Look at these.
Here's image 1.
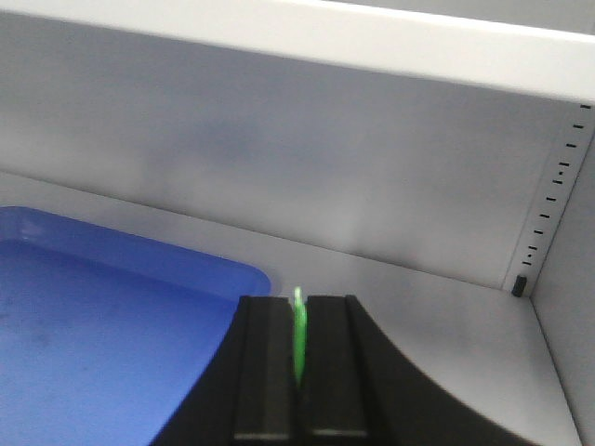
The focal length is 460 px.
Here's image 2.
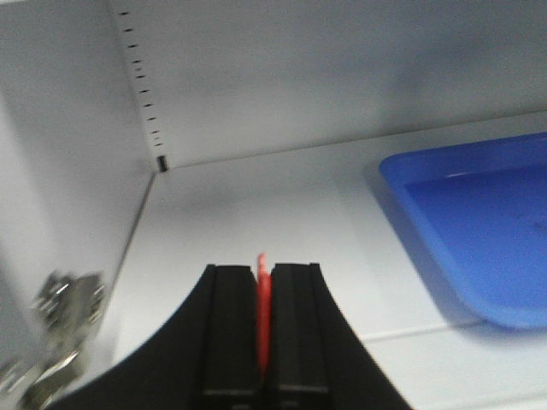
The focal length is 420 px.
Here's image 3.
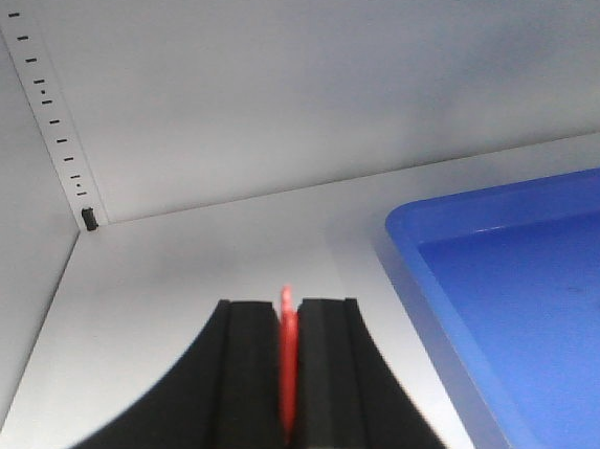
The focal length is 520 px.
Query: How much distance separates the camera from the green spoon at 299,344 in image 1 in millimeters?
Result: Approx. 93 mm.
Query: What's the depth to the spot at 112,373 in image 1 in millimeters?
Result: Approx. 356 mm.
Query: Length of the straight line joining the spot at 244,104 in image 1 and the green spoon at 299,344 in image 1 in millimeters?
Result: Approx. 492 mm.
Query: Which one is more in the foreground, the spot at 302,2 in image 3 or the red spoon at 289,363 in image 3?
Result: The red spoon at 289,363 in image 3.
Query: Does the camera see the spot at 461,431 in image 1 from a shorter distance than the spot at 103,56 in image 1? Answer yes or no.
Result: Yes.
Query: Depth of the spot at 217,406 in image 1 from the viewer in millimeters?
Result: Approx. 73 mm.
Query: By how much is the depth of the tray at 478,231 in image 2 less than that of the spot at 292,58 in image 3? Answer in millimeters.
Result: 112 mm.
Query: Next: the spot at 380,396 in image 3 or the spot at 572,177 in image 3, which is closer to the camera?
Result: The spot at 380,396 in image 3.
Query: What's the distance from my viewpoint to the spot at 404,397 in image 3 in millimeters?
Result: Approx. 85 mm.
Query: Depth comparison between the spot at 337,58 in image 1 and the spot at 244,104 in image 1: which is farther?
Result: The spot at 244,104 in image 1.
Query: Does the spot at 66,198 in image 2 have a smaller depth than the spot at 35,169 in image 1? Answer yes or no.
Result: Yes.
